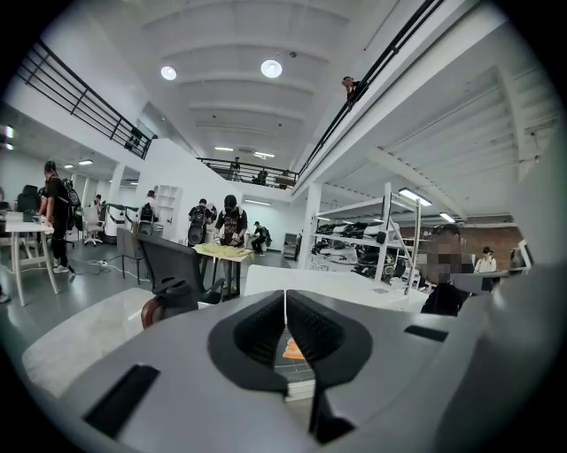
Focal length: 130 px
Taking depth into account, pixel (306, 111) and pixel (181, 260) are 582.0 centimetres apart.
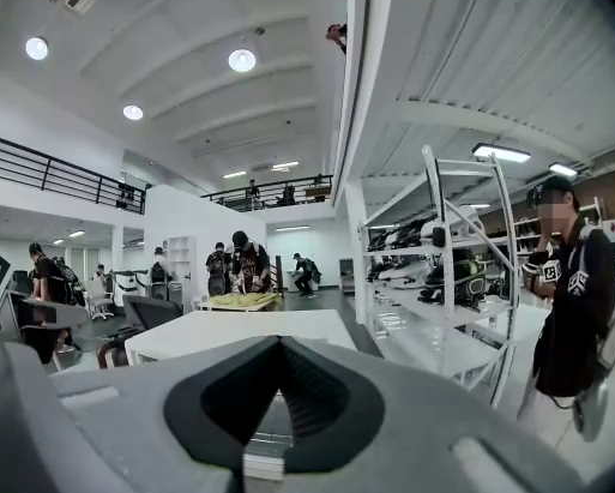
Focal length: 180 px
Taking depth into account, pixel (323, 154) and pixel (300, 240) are 349.8 centimetres apart.
